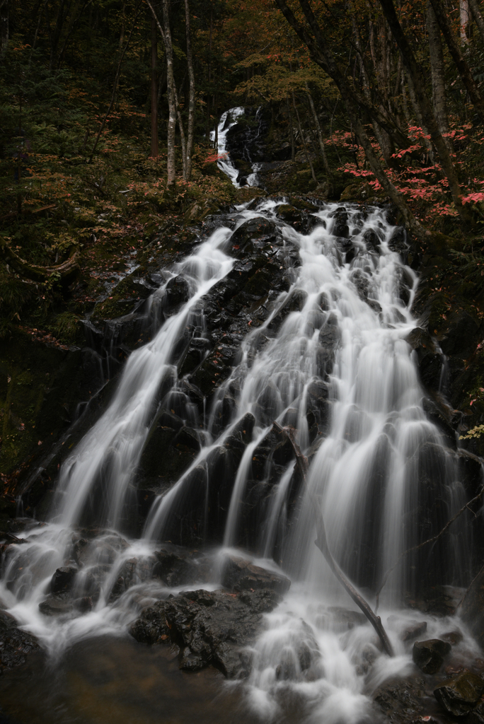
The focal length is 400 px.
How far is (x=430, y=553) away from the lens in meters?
5.25

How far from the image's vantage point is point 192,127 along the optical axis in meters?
14.4

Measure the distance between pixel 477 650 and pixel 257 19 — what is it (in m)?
23.9

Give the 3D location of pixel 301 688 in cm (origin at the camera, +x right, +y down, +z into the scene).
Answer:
(63, 348, 425)

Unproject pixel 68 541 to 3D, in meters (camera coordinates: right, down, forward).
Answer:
(-2.70, 2.79, 6.20)

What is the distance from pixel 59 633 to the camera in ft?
16.3

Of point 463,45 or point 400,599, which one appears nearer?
point 400,599

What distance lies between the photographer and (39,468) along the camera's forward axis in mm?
7023

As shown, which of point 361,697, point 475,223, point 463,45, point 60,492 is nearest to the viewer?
point 361,697

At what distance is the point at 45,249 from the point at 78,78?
45.9ft

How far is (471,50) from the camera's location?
9.41 m

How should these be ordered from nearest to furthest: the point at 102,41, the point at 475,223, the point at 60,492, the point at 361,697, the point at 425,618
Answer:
the point at 361,697
the point at 425,618
the point at 60,492
the point at 475,223
the point at 102,41

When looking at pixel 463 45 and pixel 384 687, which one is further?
pixel 463 45

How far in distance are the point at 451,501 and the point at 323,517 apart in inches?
68.3

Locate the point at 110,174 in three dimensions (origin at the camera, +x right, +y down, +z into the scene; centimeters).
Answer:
(-468, -667, 1417)

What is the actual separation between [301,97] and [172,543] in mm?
22124

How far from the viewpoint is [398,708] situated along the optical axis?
3900mm

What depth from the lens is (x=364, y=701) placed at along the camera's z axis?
4066 millimetres

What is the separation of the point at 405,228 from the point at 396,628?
9490mm

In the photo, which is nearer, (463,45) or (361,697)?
(361,697)

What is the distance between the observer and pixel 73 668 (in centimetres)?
445

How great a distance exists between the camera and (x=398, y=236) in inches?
426

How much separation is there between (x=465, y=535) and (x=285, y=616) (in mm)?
2549
